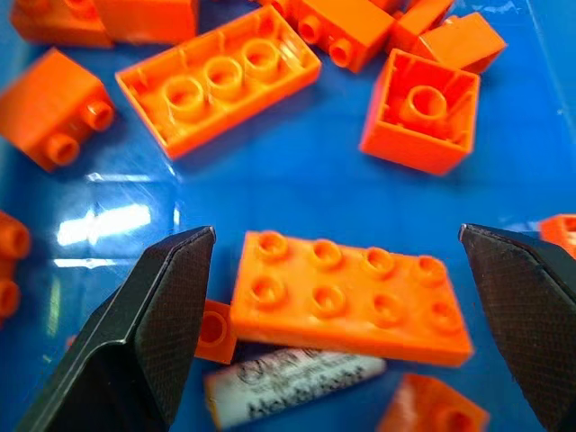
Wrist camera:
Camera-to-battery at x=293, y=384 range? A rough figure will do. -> 92 mm
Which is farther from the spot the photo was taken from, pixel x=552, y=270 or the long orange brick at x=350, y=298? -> the long orange brick at x=350, y=298
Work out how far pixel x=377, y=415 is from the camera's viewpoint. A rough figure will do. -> 100 mm
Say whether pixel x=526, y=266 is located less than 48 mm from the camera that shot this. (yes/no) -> no
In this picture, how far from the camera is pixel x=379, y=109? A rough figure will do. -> 113 mm
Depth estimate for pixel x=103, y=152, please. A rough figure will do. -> 118 mm
